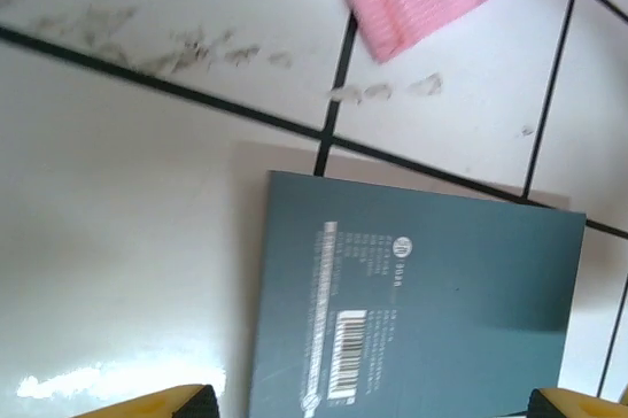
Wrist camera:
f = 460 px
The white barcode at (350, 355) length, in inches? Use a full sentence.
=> The overall length of the white barcode at (350, 355) works out to 1.2 in.
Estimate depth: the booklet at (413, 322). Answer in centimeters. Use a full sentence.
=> The z-distance from the camera to the booklet at (413, 322) is 16.5 cm.
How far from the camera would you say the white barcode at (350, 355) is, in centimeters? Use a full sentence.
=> The z-distance from the camera to the white barcode at (350, 355) is 15.3 cm.
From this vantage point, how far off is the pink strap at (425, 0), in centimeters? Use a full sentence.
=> From the lens, the pink strap at (425, 0) is about 15.9 cm away.
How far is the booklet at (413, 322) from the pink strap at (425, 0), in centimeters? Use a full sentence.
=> In the real scene, the booklet at (413, 322) and the pink strap at (425, 0) are separated by 11.4 cm, point to point.
